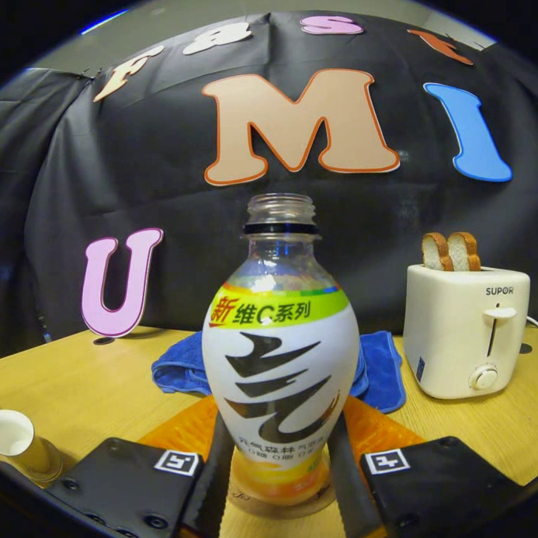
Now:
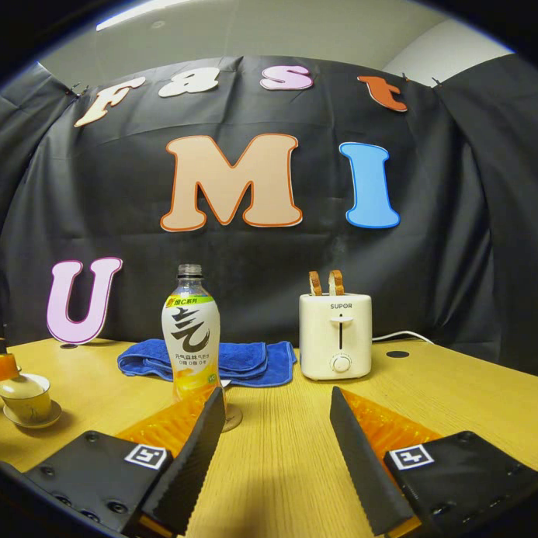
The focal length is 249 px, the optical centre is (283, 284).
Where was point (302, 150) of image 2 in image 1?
[380, 87]
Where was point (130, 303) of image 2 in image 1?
[175, 280]
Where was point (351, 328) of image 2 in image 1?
[507, 325]
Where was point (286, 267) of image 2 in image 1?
[382, 227]
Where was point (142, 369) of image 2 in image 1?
[184, 385]
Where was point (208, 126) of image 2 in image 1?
[252, 68]
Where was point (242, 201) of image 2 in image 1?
[315, 141]
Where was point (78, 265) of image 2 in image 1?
[112, 243]
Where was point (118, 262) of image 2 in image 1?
[158, 233]
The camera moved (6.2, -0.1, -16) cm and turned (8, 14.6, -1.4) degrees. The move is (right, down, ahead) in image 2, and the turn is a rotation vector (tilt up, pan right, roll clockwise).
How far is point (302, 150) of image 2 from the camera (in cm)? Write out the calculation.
In image 1: (380, 87)
Lens distortion: too large to triangulate
Depth: about 58.4 cm
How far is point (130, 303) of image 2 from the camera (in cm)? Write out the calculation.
In image 1: (175, 280)
Lens distortion: too large to triangulate
Depth: about 59.7 cm
